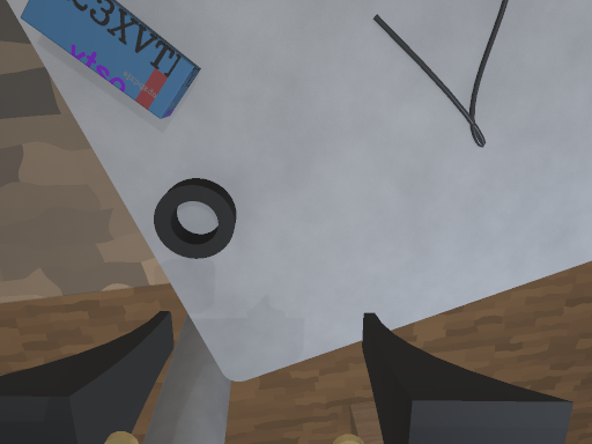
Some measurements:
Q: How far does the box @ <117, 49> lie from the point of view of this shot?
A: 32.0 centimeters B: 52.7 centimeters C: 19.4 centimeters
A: C
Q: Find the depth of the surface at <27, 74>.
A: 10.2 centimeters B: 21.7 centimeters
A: B
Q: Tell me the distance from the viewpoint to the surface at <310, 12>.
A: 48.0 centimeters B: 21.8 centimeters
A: B
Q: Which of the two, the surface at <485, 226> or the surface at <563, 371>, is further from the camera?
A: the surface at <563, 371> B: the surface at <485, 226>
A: A
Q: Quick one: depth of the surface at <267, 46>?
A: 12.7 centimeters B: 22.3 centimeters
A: B
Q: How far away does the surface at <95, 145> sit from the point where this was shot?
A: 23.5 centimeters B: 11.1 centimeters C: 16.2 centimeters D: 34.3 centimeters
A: A
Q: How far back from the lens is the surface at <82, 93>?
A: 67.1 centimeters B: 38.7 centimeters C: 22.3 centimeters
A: C
